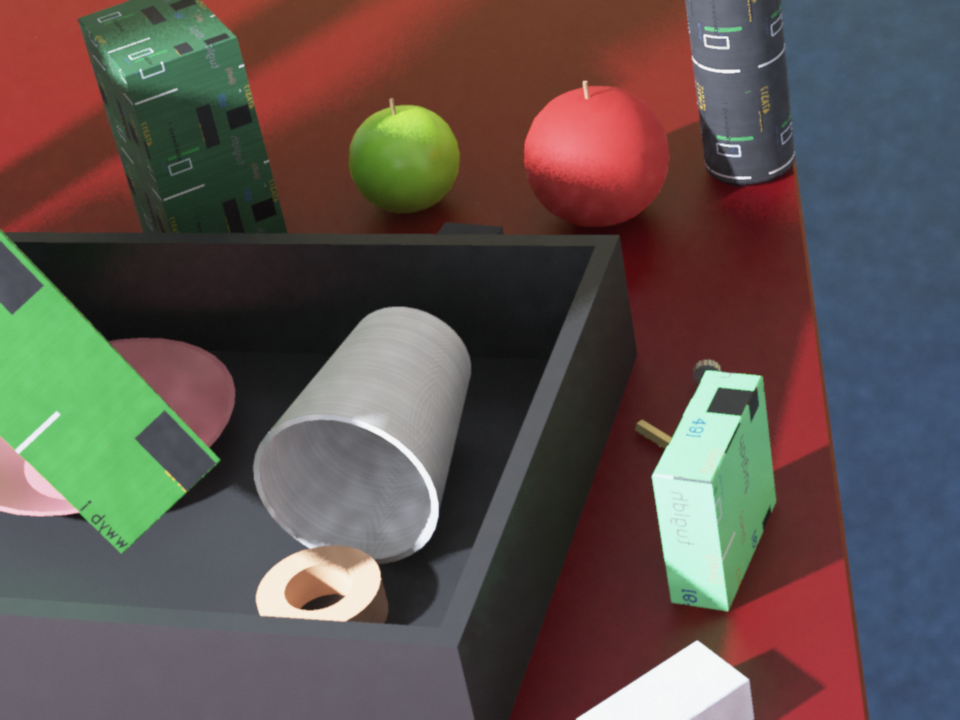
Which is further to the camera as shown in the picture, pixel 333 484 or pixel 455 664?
pixel 333 484

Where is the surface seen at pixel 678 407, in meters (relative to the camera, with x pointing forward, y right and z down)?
(1.034, 0.101, 0.024)

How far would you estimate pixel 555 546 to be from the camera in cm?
93.6

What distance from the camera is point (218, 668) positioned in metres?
0.853

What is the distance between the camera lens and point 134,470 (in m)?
0.862

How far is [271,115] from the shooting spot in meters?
1.373

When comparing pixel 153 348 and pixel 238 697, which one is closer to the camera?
pixel 238 697

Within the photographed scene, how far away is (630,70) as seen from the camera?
134.0cm

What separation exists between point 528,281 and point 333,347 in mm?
127

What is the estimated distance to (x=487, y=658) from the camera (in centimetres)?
84.3

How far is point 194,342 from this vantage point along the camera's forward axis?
1143 mm

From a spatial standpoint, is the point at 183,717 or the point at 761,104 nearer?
the point at 183,717

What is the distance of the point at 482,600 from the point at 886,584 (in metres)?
1.343

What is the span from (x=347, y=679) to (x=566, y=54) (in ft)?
2.118

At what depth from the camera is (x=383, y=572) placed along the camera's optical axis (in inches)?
37.89

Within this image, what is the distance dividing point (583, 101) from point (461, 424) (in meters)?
0.219

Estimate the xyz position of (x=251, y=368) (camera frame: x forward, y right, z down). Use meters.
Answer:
(1.122, -0.126, 0.005)

